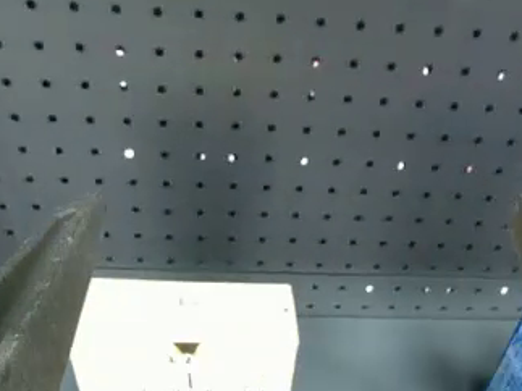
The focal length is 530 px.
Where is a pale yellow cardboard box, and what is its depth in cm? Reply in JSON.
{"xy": [186, 377], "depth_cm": 29.0}
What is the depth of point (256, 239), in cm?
43.1
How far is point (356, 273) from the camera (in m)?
0.464
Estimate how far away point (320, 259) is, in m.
0.449
